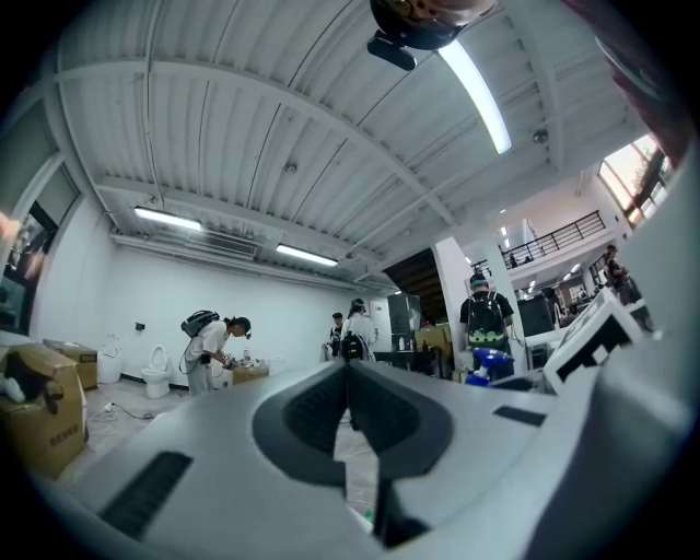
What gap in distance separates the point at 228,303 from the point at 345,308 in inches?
111.43

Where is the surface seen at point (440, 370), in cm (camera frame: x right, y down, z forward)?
(132.8, 132.4, 204.4)

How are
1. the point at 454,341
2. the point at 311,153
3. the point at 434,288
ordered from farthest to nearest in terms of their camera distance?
the point at 434,288 > the point at 454,341 > the point at 311,153

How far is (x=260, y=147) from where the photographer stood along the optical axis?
130.0 centimetres

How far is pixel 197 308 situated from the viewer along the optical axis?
94.62 inches

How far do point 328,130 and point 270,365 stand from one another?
3628mm

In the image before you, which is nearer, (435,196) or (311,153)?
(311,153)

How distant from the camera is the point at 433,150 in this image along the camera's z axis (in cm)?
140.5

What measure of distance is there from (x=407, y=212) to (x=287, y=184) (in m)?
1.767

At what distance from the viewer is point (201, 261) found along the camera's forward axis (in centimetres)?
265.2

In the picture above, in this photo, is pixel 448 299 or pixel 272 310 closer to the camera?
pixel 448 299

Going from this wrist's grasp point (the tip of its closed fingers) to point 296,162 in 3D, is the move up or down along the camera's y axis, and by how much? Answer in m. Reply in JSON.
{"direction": "up", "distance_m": 1.340}

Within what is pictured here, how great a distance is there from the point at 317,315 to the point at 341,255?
1657 millimetres

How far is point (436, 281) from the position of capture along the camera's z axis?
11.863ft

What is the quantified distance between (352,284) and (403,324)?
68.59 inches

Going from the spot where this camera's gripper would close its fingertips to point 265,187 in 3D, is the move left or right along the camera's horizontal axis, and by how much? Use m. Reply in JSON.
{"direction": "left", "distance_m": 1.062}

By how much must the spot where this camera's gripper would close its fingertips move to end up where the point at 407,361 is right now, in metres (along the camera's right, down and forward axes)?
(0.845, 1.146, 2.077)

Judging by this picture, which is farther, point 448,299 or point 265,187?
point 448,299

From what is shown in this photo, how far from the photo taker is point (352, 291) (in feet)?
15.844

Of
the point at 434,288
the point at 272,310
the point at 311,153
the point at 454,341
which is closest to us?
the point at 311,153

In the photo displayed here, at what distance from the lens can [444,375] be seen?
2.042 metres

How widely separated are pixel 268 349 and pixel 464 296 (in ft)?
13.439

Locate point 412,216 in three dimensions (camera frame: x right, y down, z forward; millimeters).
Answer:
(1021, -1017, 2439)

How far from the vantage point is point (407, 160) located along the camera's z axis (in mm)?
1552

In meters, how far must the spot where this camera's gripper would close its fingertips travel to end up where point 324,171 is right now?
2.061

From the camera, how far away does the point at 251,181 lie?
166.3 centimetres

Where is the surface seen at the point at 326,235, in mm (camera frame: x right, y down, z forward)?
(-392, -767, 2805)
